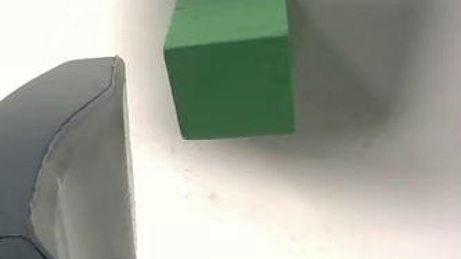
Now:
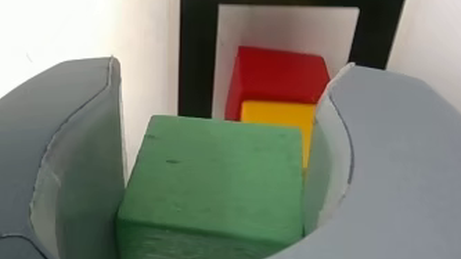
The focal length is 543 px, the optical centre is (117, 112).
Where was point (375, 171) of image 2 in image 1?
moved
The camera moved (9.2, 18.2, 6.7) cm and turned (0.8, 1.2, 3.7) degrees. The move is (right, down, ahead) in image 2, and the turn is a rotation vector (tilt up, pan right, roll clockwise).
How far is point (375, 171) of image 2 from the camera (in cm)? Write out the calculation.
In image 1: it moved, so can't triangulate
Depth ≈ 7.4 cm
